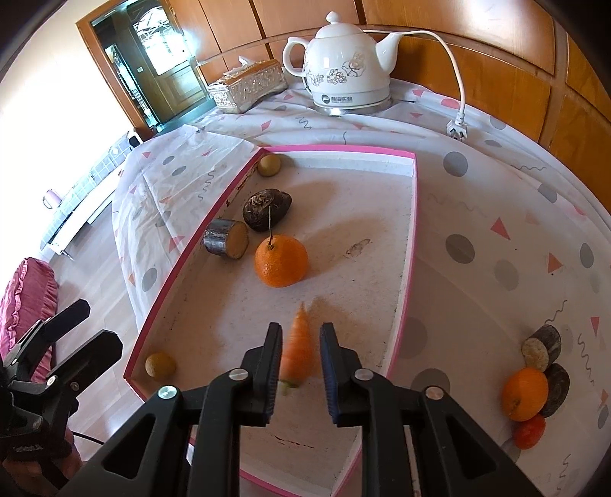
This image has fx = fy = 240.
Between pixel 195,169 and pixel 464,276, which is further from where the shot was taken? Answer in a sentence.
Pixel 195,169 is the more distant one.
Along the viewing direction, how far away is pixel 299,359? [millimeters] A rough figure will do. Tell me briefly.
Looks like 142 millimetres.
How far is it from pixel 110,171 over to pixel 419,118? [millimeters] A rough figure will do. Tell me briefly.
Around 2332 millimetres, point to point.
